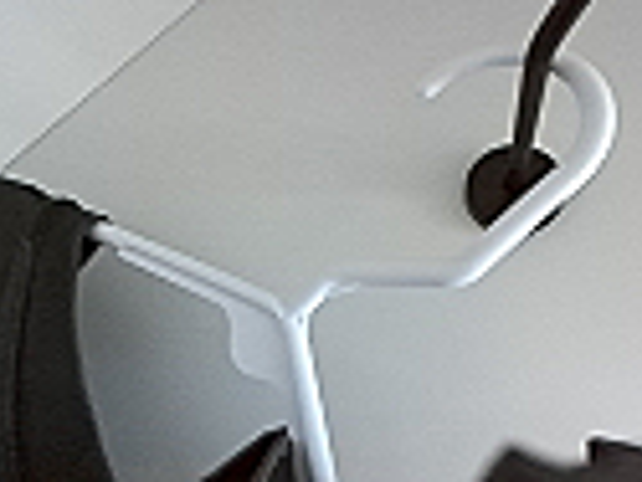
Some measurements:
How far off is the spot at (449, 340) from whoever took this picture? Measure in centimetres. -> 23.0 centimetres
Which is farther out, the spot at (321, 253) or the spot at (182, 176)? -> the spot at (182, 176)
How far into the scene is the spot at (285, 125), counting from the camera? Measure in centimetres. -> 27.7 centimetres
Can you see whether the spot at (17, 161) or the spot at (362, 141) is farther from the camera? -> the spot at (17, 161)
